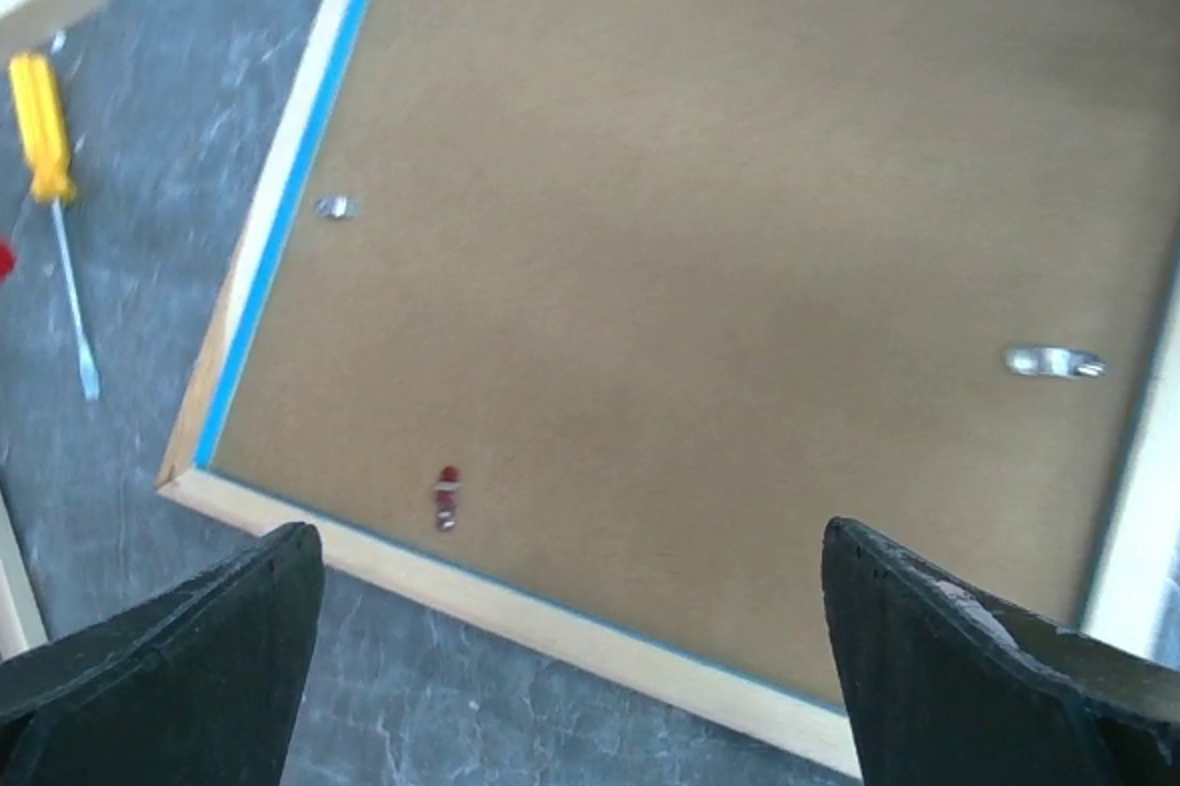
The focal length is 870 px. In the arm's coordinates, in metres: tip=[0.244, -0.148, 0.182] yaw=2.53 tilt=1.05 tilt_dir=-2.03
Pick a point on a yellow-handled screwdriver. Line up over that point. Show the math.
Yellow-handled screwdriver: pixel (27, 71)
Where the gripper would land: (685, 553)
Offset right in the picture ~ -0.288 m
Offset up in the picture ~ 0.216 m
Picture right, in the arm's axes = (cos(yaw), sin(yaw)) = (cos(2.53), sin(2.53)) = (-0.819, 0.574)
Picture up, in the arm's axes = (-sin(yaw), cos(yaw)) = (-0.574, -0.819)
Move = offset right * picture right + offset up * picture up = -0.288 * (-0.819, 0.574) + 0.216 * (-0.574, -0.819) = (0.112, -0.342) m
Target = tip + move = (0.244, -0.148) + (0.112, -0.342) = (0.356, -0.490) m
Length of the move = sqrt(0.112**2 + (-0.342)**2) = 0.360 m
Already lined up (within 0.02 m)? 0.360 >= 0.02, so no
